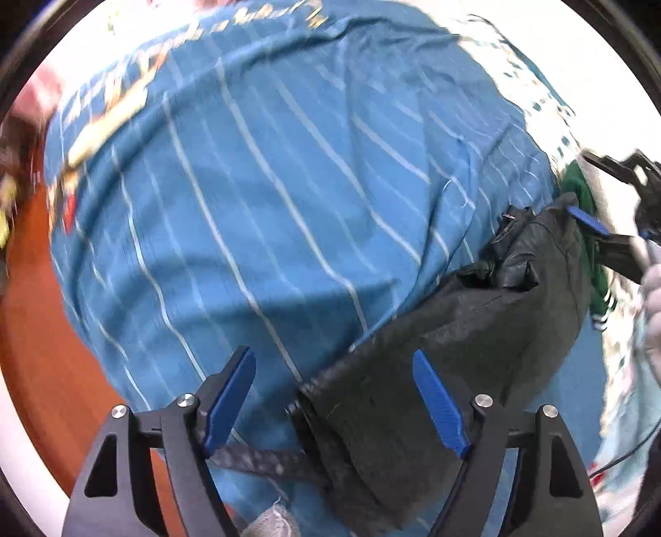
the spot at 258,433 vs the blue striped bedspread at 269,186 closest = spot at 258,433
